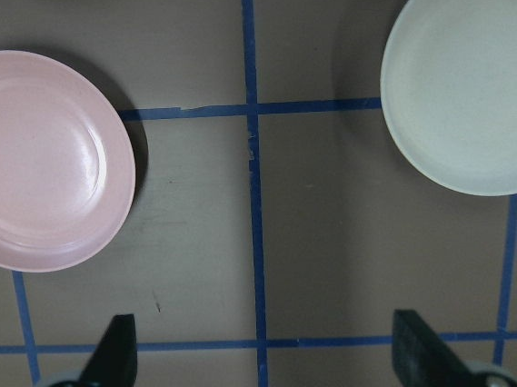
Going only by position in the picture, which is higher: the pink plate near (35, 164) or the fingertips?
The pink plate near (35, 164)
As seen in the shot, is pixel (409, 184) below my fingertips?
No
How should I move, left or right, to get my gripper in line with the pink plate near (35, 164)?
Left
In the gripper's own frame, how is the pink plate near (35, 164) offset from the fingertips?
0.196 m to the left; 0.037 m up; 0.245 m forward
